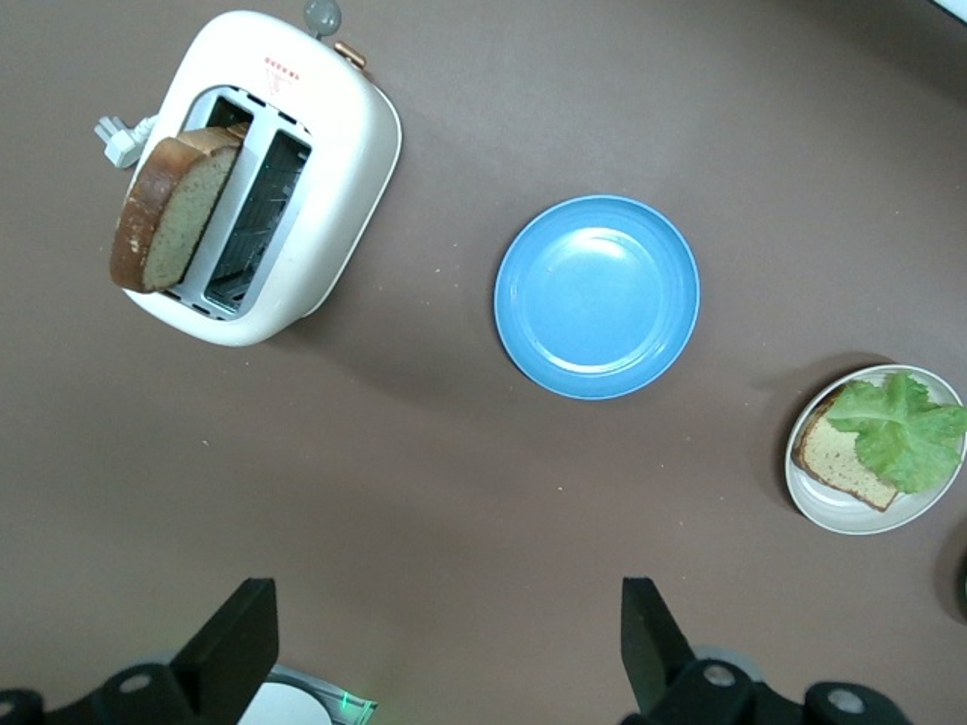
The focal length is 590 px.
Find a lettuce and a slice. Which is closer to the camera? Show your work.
Lettuce: at (911, 437), depth ≈ 61.6 cm
Slice: at (173, 197), depth ≈ 32.7 cm
Comparison: 32.7 < 61.6
Closer to the camera: slice
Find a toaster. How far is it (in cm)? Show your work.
Location: (304, 189)
Edge pixels: (188, 333), (320, 43)
Size in the image = √((320 - 188)² + (333 - 43)²) = 319 px
True size ≈ 21.7 cm
Distance from the camera = focal length × true size / size in the image = 590 × 21.7 / 319 = 40.1 cm
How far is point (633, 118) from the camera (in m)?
0.54
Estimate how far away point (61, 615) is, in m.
0.67
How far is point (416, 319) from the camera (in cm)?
58.6
